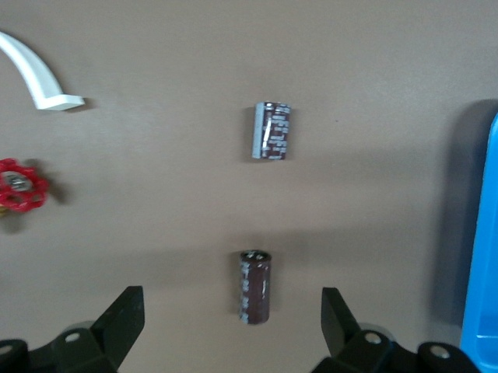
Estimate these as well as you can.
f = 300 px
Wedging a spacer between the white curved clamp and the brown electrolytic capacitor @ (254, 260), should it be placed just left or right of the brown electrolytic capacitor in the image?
left
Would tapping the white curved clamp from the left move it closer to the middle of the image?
yes
